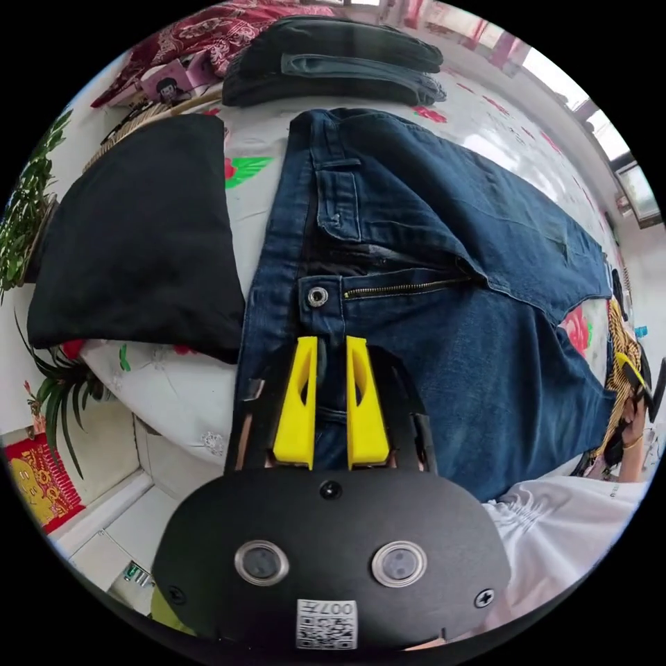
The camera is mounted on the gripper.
Q1. Depth estimate for the surface at x=344, y=499, please. Roughly is fine.
A1. 43 millimetres

Q2. Estimate how far from the lens the surface at x=355, y=479 is. Roughly is fine.
A2. 48 millimetres

Q3. What is the depth value of the surface at x=346, y=502? Roughly is fine.
A3. 42 millimetres

Q4. Are the camera and the surface at x=325, y=476 more than 80 millimetres apart? (Y/N)
A4. N

